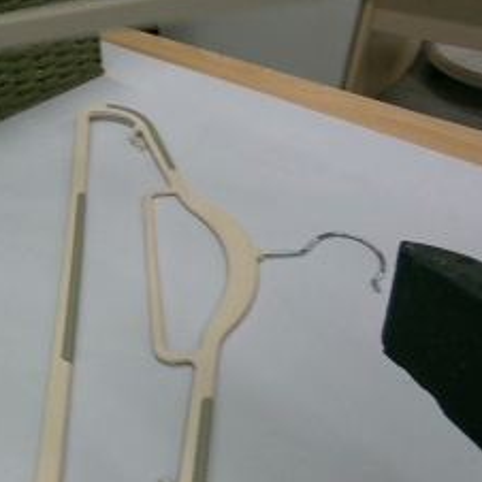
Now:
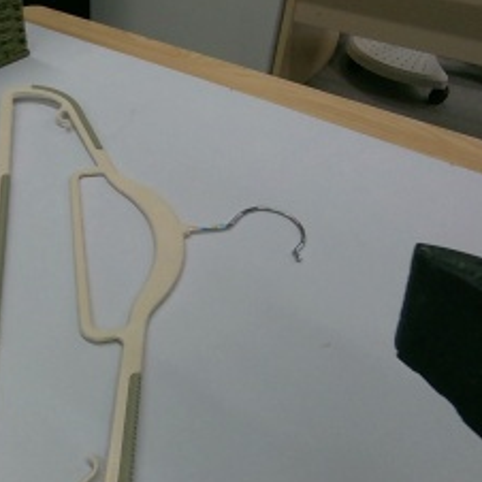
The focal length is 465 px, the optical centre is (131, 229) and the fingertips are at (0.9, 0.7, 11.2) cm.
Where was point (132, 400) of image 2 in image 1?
[203, 424]
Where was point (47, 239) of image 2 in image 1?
[121, 259]
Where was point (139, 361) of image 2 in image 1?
[211, 385]
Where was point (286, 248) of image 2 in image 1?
[364, 276]
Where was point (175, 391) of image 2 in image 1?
[247, 417]
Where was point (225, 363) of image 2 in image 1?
[298, 392]
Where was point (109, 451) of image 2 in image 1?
[181, 473]
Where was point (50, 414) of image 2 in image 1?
[123, 433]
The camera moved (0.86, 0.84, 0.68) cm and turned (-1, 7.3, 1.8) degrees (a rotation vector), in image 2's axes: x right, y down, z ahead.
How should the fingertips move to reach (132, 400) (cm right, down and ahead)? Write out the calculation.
Same point in image 1: (203, 424)
Lens distortion: small
Corrected for the turn = (203, 424) rotated by (1, -7.3, -1.8) degrees = (149, 411)
Shift in x = 149 - 132 = 17 px
Pixels from centre = 149 - 131 = 18 px
Depth = (focal length · move right - pixels from centre · move ahead) / shift = (465 · 0.86 - 18 · 0.68) / 17 = (399.9 - 12.24) / 17 = 387.66 / 17 = 22.8 cm
Right of the camera = (x - centre x) · depth / focal length = (132 - 131) · 22.8 / 465 = 0.0 cm
Down from the camera = (y - centre y) · depth / focal length = (400 - 229) · 22.8 / 465 = 8.4 cm
From the fingertips = (right, down, depth) - fingertips = (0.0, 8.4, 22.8) - (0.9, 0.7, 11.2) = (-0.9, 7.7, 11.6) cm
Is that point where the fingertips would close? no
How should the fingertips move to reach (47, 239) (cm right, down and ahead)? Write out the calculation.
Same point in image 1: (121, 259)
Lens distortion: small
Corrected for the turn = (121, 259) rotated by (1, -7.3, -1.8) degrees = (62, 252)
Shift in x = 62 - 47 = 15 px
Pixels from centre = 62 - 131 = -69 px
Depth = (focal length · move right - pixels from centre · move ahead) / shift = (465 · 0.86 - (-69) · 0.68) / 15 = (399.9 - (-46.92)) / 15 = 446.82 / 15 = 29.8 cm
Right of the camera = (x - centre x) · depth / focal length = (47 - 131) · 29.8 / 465 = -5.4 cm
Down from the camera = (y - centre y) · depth / focal length = (239 - 229) · 29.8 / 465 = 0.6 cm
From the fingertips = (right, down, depth) - fingertips = (-5.4, 0.6, 29.8) - (0.9, 0.7, 11.2) = (-6.3, -0.1, 18.6) cm
Is that point where the fingertips would close? no
